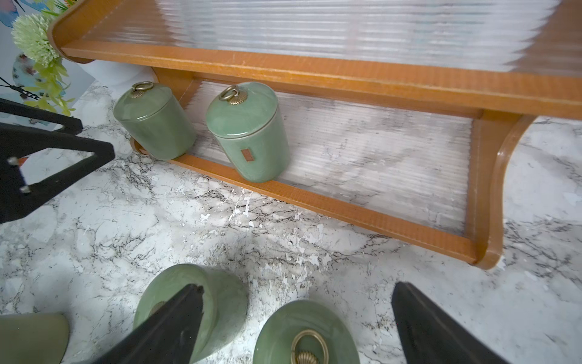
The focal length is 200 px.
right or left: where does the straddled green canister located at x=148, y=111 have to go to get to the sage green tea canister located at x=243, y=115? right
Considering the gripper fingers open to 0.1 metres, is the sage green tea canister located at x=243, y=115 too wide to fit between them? no
